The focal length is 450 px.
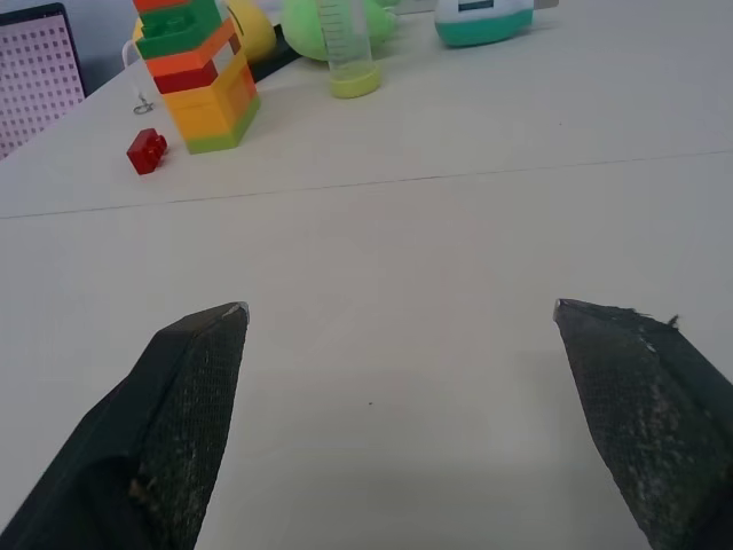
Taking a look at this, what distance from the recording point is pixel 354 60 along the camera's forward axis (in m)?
0.300

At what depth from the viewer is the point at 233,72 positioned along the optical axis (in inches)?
11.62

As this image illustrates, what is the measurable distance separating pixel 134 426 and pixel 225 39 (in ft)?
0.949

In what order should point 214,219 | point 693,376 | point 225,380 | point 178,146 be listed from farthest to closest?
point 178,146 > point 214,219 > point 225,380 > point 693,376

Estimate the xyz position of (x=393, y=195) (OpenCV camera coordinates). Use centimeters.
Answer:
(1.2, -4.0, 21.9)

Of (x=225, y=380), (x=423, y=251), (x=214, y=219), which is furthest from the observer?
(x=214, y=219)

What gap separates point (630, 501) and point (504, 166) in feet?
0.562

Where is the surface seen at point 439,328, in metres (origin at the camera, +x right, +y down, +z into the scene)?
(0.023, 0.017, 0.149)

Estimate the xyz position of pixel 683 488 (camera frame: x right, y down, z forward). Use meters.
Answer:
(0.044, 0.029, 0.062)

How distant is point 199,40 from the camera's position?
25.6cm

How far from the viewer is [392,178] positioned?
231 millimetres

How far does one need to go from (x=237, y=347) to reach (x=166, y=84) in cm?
23.8

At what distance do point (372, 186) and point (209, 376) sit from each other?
0.551 ft

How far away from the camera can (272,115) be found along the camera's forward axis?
332 millimetres

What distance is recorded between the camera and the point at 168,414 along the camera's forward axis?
0.063m

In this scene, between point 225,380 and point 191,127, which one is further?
point 191,127

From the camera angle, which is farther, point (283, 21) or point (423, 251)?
point (283, 21)

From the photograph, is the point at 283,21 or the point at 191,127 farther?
the point at 283,21

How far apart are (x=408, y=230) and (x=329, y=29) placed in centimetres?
17.5

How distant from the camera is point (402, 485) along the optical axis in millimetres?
105

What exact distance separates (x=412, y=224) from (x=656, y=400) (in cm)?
14.1

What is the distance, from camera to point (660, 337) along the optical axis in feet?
0.233

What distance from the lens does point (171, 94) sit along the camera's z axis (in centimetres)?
27.2
